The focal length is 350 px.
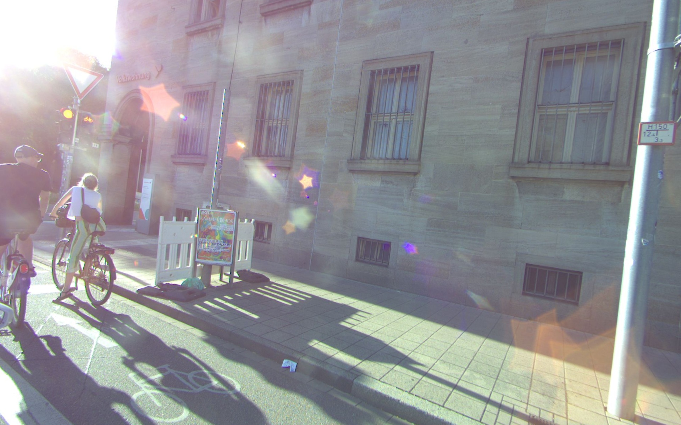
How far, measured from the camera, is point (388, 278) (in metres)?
7.31

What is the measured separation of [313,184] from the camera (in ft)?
27.8

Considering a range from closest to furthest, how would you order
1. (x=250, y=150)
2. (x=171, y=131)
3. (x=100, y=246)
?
(x=100, y=246) < (x=250, y=150) < (x=171, y=131)

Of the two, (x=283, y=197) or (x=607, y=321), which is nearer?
(x=607, y=321)

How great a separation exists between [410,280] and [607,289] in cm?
320

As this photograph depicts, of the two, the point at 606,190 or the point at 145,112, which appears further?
the point at 145,112

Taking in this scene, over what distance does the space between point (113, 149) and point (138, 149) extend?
3.32ft

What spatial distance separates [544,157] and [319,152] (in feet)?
15.5

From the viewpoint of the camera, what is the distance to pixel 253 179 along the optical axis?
9.54 m

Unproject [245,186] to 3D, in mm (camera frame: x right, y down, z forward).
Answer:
(-2654, -944, 9655)

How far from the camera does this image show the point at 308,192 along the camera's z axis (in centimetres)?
855

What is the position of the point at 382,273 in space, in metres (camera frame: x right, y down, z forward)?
(0.86, 1.05, 7.39)

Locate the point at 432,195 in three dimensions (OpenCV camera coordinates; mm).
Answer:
(1802, -514, 6967)

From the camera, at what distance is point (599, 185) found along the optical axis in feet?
18.3

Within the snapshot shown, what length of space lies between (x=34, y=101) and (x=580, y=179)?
45741mm

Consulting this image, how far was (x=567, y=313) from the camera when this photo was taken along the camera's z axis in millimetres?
5674

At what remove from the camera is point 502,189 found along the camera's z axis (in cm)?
631

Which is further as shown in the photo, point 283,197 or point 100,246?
point 283,197

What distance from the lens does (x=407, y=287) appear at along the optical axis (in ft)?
23.2

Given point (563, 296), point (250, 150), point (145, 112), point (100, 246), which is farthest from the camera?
point (145, 112)

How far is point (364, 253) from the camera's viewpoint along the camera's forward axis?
791 cm

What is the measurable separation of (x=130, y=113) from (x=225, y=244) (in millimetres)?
11057

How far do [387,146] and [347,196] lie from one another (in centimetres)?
140
